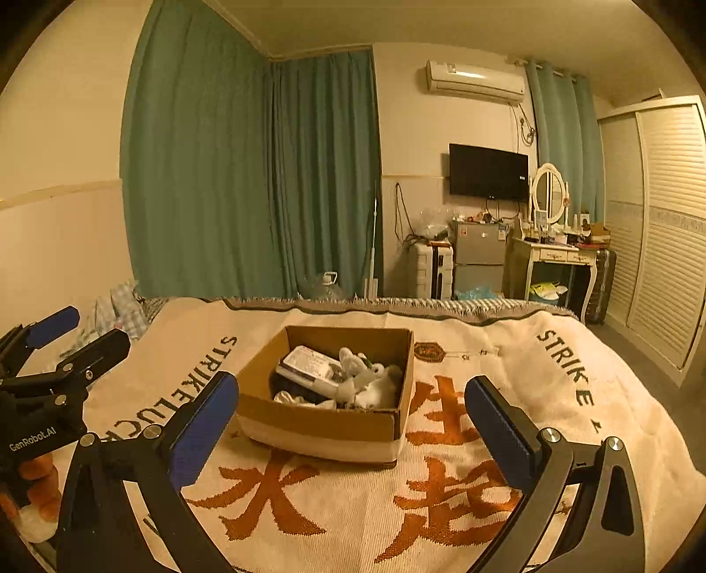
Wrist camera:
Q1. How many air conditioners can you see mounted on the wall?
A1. There is one air conditioner on the wall.

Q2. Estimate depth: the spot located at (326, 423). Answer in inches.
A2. 10.5 inches

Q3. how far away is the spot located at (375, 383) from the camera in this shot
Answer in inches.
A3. 14.9 inches

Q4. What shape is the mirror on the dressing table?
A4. Oval

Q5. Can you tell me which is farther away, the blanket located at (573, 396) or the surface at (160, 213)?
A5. the surface at (160, 213)

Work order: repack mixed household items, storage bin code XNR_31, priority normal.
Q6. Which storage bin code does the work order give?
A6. XNR_31

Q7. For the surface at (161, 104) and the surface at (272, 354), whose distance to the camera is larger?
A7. the surface at (161, 104)

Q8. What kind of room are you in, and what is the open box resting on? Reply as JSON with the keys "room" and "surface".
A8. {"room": "bedroom", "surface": "cream blanket with lettering"}

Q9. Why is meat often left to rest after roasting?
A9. Resting lets the juices settle back through the meat so that it stays moist when cut.

